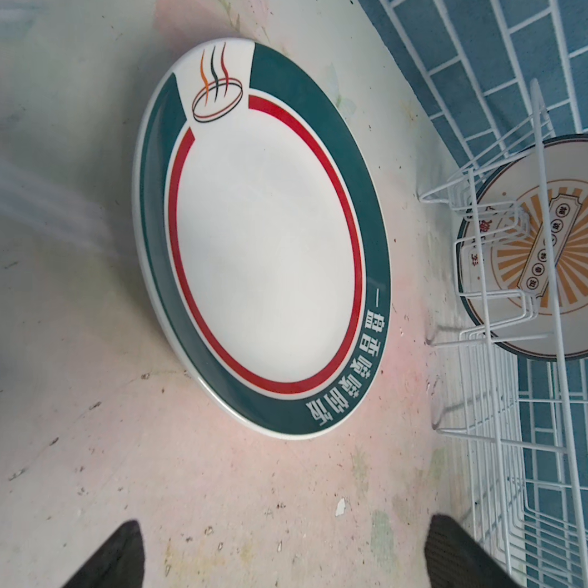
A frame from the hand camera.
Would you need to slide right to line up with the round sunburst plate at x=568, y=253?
Yes.
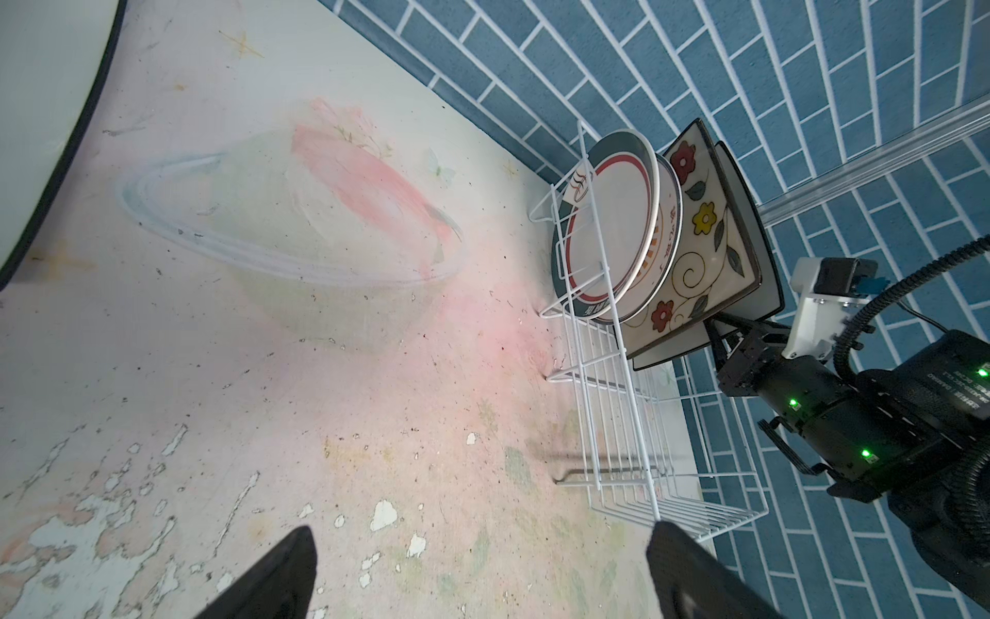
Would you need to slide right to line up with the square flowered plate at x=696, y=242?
Yes.
